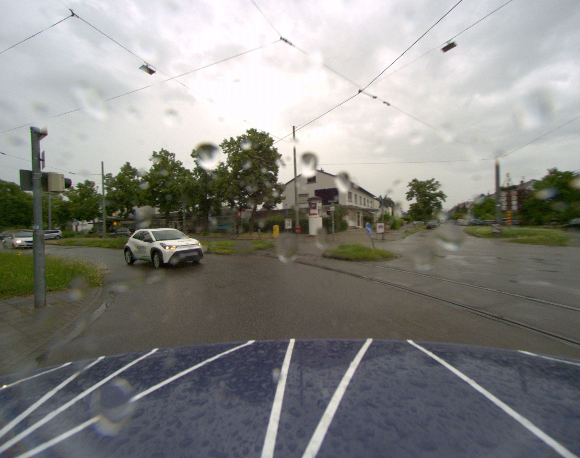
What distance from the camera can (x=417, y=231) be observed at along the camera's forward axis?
34780mm

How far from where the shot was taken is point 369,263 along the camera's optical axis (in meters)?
8.64

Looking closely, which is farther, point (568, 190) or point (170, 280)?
point (568, 190)

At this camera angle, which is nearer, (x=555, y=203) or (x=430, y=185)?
(x=555, y=203)

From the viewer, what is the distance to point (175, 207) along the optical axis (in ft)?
108

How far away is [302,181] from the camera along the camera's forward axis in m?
34.1

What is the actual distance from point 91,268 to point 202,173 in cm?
2489

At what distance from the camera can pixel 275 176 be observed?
26.9m

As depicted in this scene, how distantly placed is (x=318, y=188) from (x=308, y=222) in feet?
23.1

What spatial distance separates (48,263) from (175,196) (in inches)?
1068

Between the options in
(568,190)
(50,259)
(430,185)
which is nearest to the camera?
(50,259)

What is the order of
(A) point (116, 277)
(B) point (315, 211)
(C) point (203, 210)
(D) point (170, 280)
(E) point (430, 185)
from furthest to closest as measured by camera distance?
(E) point (430, 185) > (C) point (203, 210) > (B) point (315, 211) > (A) point (116, 277) > (D) point (170, 280)

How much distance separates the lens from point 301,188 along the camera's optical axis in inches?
1347

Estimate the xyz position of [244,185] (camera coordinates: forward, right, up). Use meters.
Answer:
(25.22, -5.07, 4.85)

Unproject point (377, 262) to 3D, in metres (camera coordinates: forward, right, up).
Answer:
(8.70, 3.33, -1.29)

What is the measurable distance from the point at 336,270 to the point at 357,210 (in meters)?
29.9

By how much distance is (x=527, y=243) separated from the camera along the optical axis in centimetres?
1334

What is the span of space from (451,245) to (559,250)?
4.71m

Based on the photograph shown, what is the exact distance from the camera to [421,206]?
54.6 meters

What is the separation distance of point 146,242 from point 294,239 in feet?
48.6

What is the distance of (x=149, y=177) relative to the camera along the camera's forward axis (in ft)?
112

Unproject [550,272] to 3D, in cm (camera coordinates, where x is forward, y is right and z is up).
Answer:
(654, 755, -126)

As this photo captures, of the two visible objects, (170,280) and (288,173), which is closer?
(170,280)
